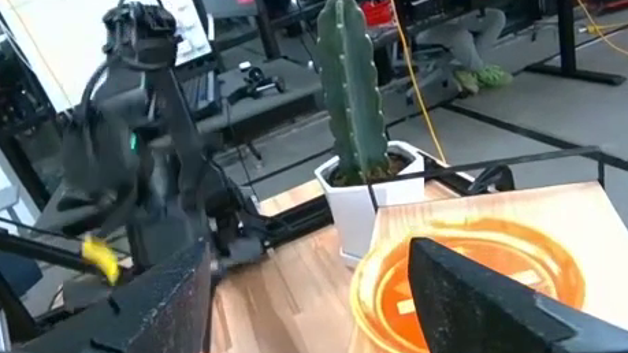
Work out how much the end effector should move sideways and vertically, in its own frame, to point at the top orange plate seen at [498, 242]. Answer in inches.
6.9 in right; 4.6 in down

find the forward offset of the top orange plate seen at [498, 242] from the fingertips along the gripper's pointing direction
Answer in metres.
0.222 m

